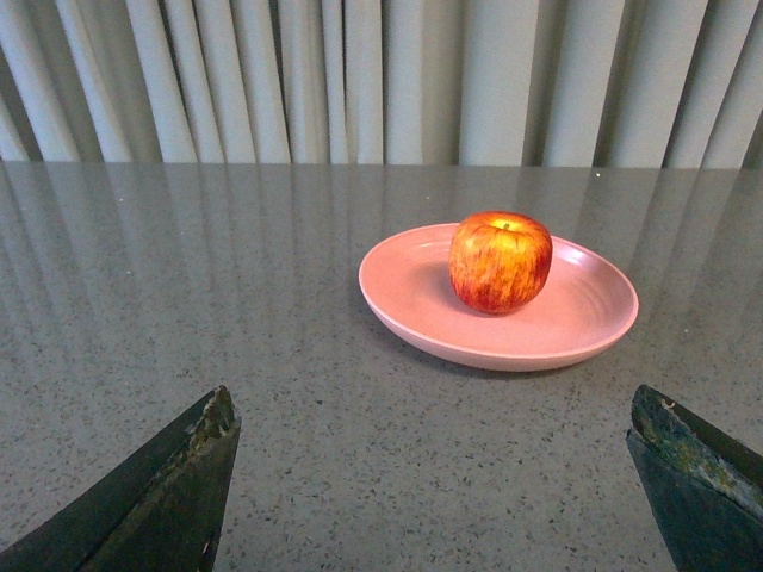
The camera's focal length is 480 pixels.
1. What is the Euclidean distance from the gripper fingertips to the apple? Answer in inches.
8.4 inches
2. Advance the TCP 6 inches along its approach direction: would it remain short of the plate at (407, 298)? True or false?
True
